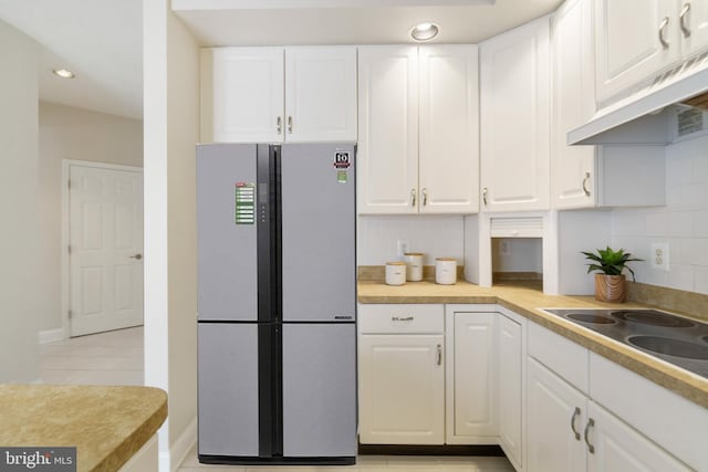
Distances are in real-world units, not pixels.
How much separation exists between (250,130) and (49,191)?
323 cm

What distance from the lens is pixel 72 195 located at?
3963mm

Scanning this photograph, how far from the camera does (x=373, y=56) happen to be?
2146 millimetres

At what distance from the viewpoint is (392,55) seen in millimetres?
2146

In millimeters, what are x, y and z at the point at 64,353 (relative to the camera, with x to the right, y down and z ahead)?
(-2962, 1200, 3516)

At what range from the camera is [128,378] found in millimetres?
2891

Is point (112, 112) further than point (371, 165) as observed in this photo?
Yes

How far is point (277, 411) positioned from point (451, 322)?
105cm

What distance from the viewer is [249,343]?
71.9 inches

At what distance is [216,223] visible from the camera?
5.96 ft

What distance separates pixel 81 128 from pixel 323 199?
388 cm

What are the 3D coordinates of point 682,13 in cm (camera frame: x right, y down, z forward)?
(104, -70, 109)

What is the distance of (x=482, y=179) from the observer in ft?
6.92

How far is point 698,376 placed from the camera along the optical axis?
2.64 ft

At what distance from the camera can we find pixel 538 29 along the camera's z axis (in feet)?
6.17

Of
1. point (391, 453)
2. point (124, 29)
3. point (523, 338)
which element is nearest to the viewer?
point (523, 338)

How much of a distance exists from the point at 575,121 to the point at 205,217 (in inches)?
75.4

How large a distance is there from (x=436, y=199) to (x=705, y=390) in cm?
154

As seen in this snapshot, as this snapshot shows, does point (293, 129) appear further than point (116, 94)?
No

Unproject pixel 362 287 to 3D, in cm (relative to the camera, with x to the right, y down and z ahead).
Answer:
(5, 32, 211)

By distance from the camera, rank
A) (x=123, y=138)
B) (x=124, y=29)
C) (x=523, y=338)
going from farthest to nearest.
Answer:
(x=123, y=138) > (x=124, y=29) > (x=523, y=338)

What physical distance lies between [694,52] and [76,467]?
1.74 meters
